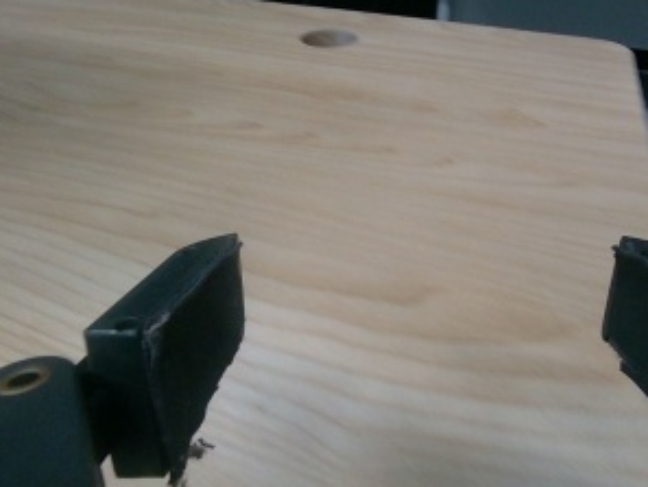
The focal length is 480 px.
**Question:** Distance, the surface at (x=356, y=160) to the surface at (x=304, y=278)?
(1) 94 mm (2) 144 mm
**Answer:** (1)

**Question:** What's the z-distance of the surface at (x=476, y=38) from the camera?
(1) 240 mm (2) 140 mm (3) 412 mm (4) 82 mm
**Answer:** (3)

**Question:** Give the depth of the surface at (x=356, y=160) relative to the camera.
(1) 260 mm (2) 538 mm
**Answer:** (1)

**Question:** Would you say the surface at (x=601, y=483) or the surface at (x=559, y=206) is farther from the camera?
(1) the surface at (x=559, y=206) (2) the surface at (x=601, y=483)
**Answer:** (1)

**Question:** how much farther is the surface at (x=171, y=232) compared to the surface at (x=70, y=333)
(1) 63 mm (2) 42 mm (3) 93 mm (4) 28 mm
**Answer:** (2)

